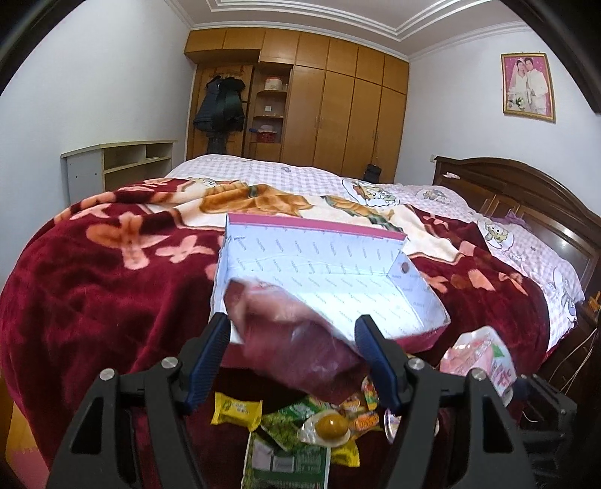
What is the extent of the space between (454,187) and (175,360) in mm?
2275

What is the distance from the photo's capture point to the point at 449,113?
1.621m

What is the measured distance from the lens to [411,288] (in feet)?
1.050

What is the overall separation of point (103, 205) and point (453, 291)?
669 millimetres

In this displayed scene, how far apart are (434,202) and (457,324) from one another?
3.594 feet

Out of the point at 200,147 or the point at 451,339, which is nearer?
the point at 451,339

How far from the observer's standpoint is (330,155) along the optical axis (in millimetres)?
2724

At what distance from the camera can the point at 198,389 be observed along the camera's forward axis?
2.71 inches

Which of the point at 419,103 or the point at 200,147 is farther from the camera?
the point at 200,147

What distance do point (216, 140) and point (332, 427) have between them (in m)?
3.447

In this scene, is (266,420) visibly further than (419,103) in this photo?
No

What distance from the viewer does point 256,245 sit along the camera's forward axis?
1.042 feet

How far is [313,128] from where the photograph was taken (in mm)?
2543

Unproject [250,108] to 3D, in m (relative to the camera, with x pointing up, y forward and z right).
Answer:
(2.112, 2.760, -0.568)

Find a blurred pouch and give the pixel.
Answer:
[293, 338]

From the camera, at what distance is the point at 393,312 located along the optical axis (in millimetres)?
303

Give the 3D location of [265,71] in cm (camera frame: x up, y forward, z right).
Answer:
(263.0, 246.3, -35.1)

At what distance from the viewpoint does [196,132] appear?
2.887 m
